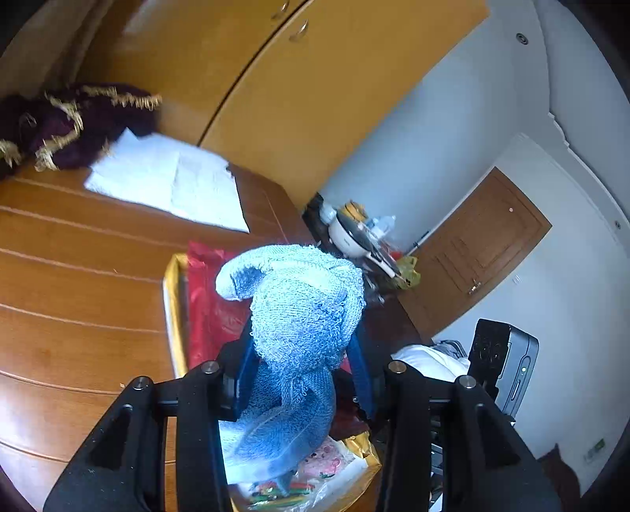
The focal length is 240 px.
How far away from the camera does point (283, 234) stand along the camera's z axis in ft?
1.710

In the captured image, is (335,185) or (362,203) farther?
(362,203)

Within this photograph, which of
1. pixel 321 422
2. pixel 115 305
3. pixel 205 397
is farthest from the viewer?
pixel 115 305

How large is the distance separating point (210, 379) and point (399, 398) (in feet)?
0.206

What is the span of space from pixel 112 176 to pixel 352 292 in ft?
1.329

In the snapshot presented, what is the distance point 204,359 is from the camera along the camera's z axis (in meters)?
0.164

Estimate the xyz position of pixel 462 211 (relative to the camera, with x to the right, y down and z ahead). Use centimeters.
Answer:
(185.4, -54.6, 234.3)

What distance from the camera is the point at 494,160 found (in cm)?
200.7

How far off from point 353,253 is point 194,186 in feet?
3.215

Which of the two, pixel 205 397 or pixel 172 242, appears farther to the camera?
pixel 172 242

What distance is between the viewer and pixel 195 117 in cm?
48.6

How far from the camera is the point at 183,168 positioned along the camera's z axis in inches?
17.05

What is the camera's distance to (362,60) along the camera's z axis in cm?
48.3

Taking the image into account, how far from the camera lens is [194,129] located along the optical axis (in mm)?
510

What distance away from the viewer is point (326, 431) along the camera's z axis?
0.099 m

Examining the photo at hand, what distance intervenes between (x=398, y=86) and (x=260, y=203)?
1.884 feet

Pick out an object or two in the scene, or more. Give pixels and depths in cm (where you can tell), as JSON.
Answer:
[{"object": "blue towel", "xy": [295, 315], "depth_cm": 9.7}, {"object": "table", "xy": [79, 295]}]

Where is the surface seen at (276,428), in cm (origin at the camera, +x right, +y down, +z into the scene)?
(-1.3, 8.2, 9.6)
